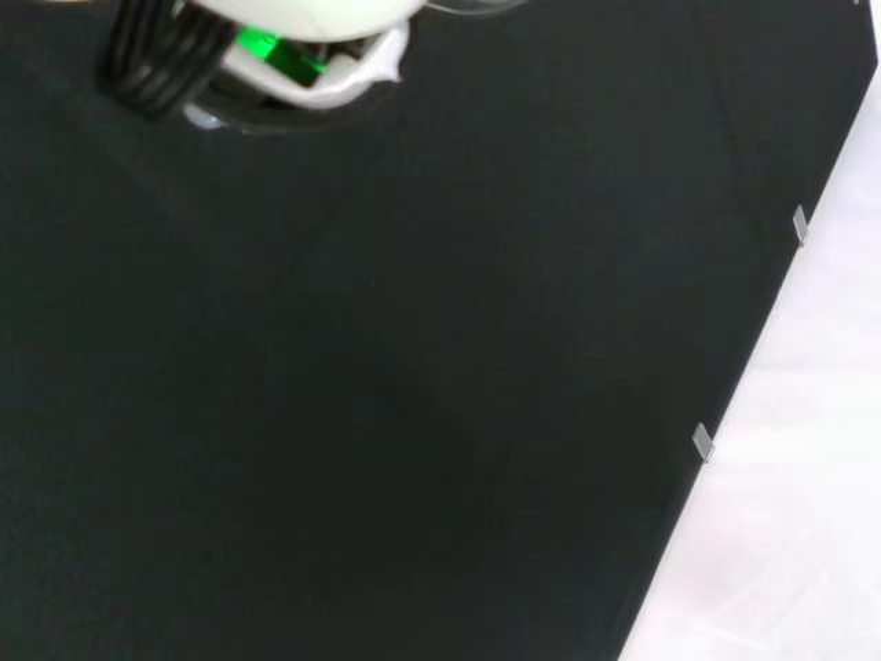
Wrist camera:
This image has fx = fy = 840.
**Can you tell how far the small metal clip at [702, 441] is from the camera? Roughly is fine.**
78cm.

